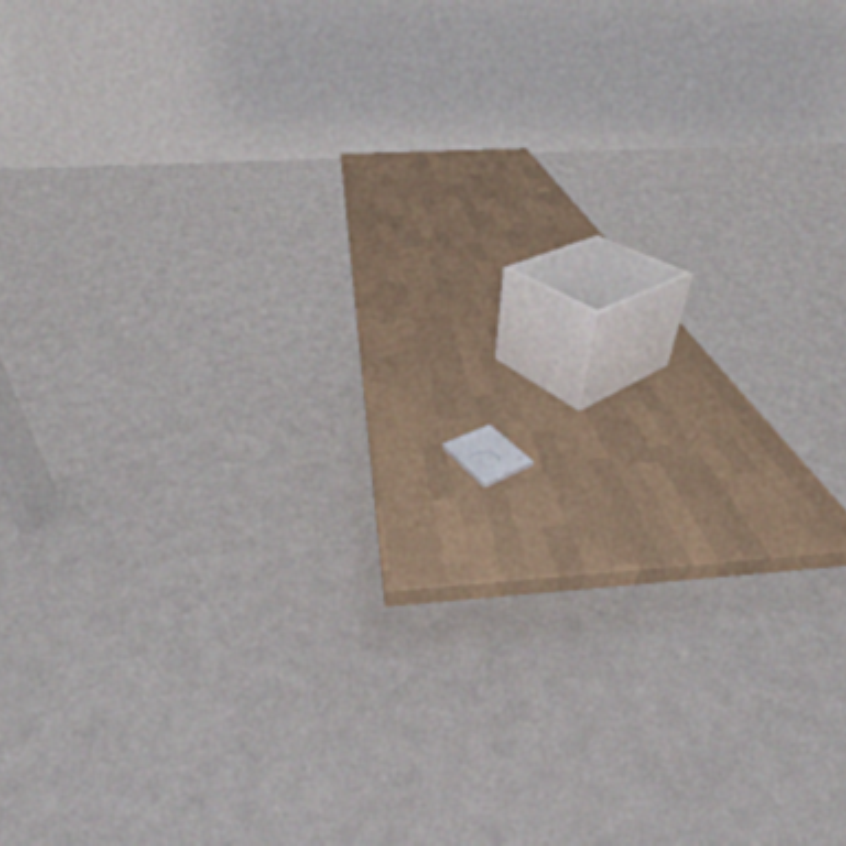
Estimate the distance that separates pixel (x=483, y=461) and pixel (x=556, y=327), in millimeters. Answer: 226
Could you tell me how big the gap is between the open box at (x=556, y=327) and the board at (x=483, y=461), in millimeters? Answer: 133
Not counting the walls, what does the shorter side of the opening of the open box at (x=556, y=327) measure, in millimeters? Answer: 162
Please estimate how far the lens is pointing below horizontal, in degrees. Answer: 37
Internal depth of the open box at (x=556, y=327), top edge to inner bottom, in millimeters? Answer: 148
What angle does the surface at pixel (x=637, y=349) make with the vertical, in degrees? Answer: 0
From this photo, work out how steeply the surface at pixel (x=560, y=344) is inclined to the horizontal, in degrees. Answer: 90
